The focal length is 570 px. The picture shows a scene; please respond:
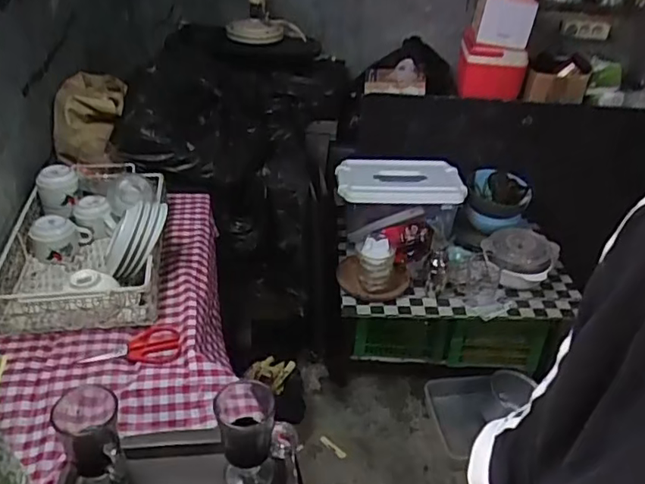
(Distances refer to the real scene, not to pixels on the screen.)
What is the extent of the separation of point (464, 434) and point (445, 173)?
31.17 inches

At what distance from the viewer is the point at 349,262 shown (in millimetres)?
1653

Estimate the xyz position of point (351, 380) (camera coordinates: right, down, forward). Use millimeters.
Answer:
(92, 443, 1832)

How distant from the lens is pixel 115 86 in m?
1.321

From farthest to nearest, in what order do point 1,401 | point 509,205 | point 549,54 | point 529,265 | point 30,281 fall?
point 549,54 → point 509,205 → point 529,265 → point 30,281 → point 1,401

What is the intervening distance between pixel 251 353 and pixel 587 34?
1625mm

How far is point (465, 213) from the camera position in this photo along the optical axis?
5.807ft

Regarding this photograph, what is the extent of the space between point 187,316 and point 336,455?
838 millimetres

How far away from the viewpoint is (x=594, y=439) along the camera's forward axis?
0.245 m

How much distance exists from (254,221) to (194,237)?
8.88 inches

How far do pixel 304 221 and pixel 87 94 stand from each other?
0.556 m

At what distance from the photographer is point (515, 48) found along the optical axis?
188.1 cm

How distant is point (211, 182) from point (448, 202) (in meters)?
0.767

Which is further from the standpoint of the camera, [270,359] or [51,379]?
[270,359]

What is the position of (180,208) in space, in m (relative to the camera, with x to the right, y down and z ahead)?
(-0.301, -0.071, 1.213)

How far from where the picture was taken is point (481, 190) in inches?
73.19

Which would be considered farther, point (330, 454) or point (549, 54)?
point (549, 54)

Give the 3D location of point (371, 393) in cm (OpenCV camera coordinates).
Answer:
(15.5, 47.5, 180.0)

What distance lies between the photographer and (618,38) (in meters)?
1.974

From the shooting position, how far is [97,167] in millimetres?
1166

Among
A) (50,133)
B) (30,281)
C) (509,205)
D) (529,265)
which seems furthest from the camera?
(509,205)

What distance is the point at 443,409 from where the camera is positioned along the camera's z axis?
1700 millimetres

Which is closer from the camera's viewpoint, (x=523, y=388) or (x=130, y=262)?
(x=130, y=262)
